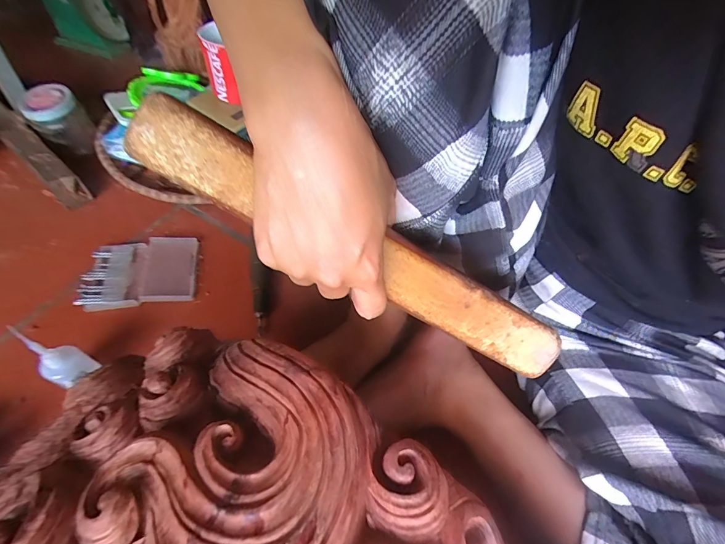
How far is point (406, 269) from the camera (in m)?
0.222
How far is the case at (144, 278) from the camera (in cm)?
49.9
